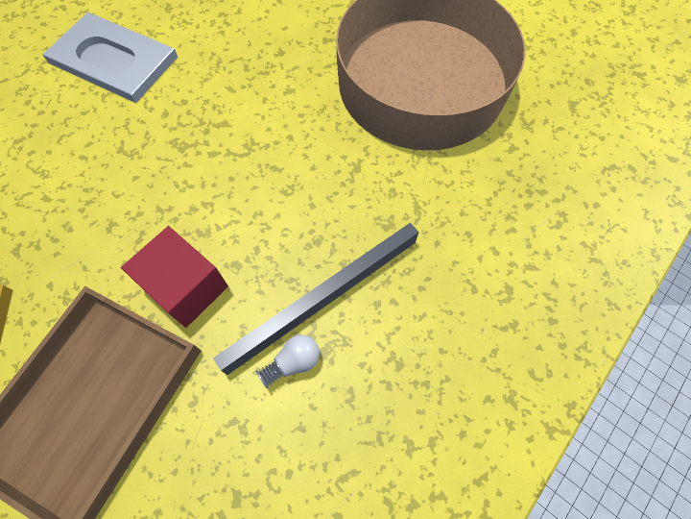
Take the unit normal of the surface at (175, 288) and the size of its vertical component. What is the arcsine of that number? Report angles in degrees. 90°
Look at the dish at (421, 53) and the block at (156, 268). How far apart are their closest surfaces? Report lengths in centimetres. 14.2 cm
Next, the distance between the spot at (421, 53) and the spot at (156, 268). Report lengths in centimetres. 24.8 cm
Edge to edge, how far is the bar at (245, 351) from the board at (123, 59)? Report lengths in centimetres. 19.7 cm
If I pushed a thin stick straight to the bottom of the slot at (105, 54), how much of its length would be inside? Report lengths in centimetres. 0.6 cm
